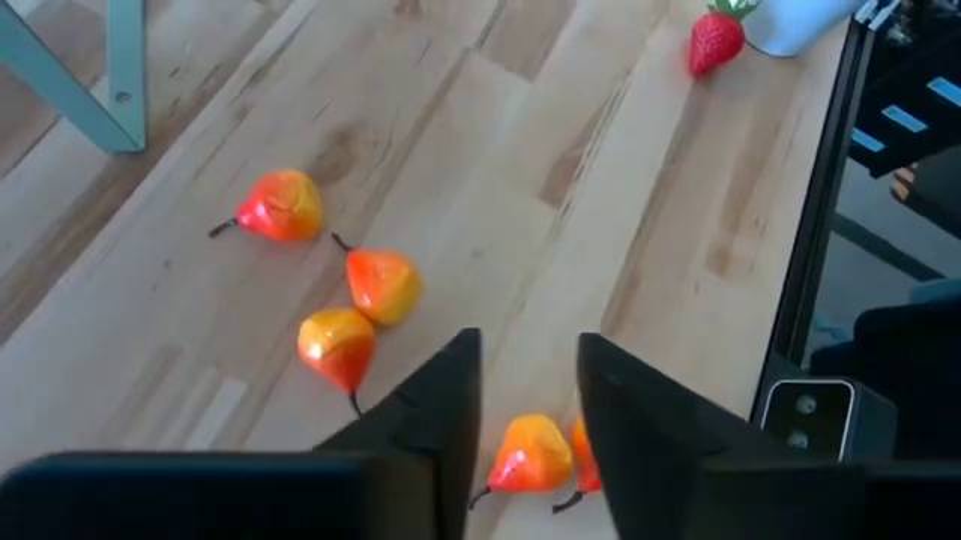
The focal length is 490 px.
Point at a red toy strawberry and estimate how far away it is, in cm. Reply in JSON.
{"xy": [715, 32], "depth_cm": 28.8}
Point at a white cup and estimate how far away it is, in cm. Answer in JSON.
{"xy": [786, 24], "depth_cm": 30.5}
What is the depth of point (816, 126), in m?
0.32
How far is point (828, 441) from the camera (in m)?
0.21
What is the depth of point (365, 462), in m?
0.04
